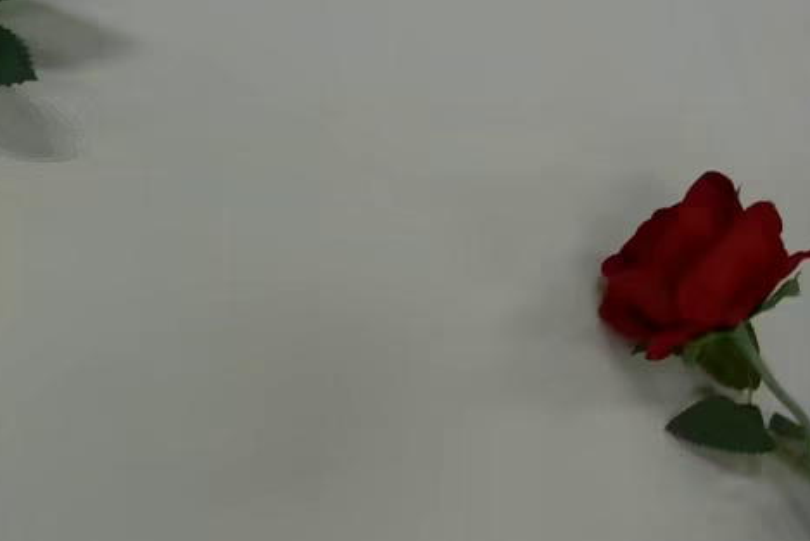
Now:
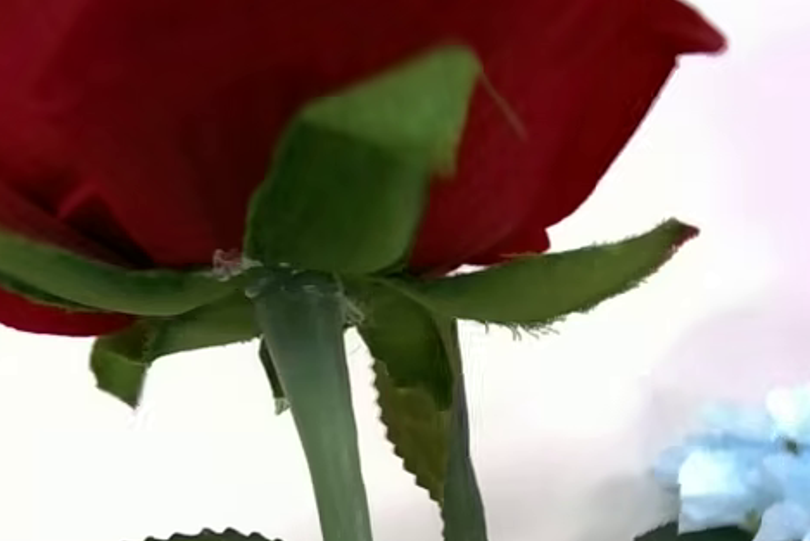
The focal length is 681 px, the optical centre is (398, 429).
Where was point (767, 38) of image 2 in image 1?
out of view
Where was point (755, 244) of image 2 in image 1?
out of view
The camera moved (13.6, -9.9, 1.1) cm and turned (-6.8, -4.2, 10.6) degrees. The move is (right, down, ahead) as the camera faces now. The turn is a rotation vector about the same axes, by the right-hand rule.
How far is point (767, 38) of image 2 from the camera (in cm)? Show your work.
Match in image 1: out of view, so can't triangulate
Estimated depth ≈ 41.4 cm
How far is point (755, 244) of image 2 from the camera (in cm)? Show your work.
Match in image 1: out of view, so can't triangulate
Estimated depth ≈ 38.3 cm
